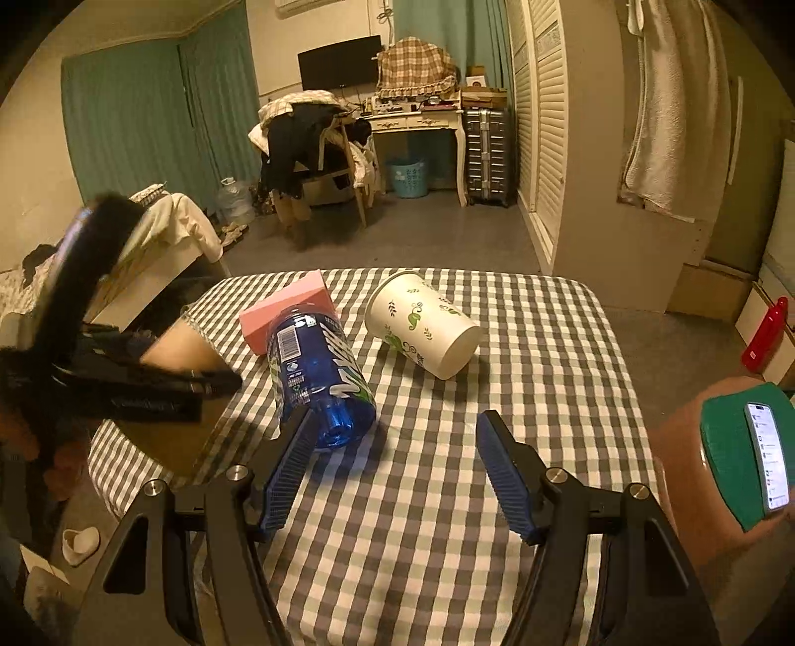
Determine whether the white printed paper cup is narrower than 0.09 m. yes
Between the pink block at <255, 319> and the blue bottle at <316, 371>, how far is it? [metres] 0.13 m
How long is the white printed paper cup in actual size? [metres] 0.09 m
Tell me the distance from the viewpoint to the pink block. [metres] 0.27 m
